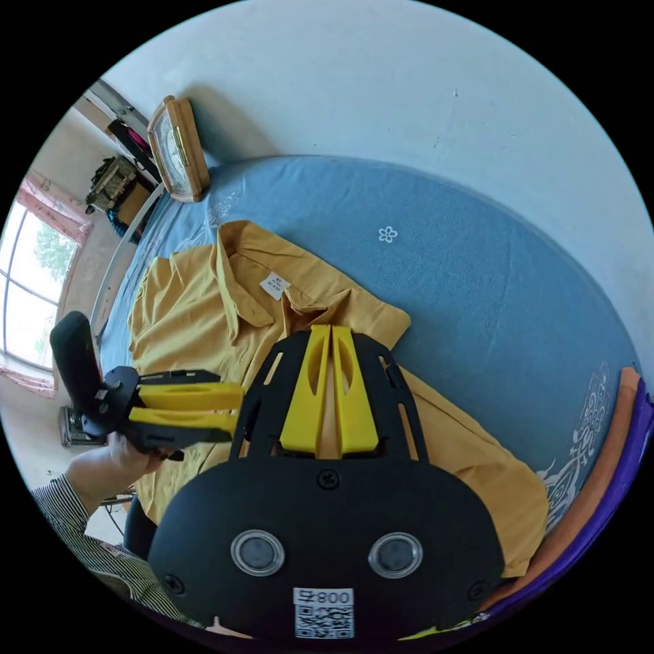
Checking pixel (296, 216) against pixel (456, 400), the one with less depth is pixel (456, 400).
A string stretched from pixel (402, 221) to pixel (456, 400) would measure 22.2 cm.
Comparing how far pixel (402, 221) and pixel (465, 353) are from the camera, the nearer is pixel (465, 353).
